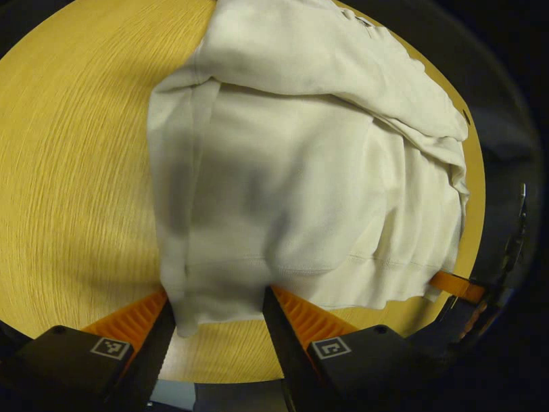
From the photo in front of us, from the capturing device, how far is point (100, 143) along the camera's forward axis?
0.117 m

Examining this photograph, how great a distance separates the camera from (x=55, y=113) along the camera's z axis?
0.093 m

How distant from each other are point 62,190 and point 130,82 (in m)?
0.116

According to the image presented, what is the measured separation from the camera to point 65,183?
0.108 m

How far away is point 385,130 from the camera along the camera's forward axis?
0.590 feet

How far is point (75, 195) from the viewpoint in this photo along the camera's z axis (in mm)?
113

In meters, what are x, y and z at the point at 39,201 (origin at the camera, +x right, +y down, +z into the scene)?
(-0.190, -0.004, 0.098)

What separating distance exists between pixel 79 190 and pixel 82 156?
1.21 inches

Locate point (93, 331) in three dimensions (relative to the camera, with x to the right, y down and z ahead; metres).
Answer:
(-0.083, 0.074, 0.060)

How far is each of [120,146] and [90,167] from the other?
0.031 metres

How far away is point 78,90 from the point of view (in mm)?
98

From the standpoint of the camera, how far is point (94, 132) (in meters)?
0.113

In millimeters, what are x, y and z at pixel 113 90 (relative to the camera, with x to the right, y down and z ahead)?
(-121, -107, 113)

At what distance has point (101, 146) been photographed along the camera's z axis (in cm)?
11.7

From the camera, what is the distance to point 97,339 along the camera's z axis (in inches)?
2.01
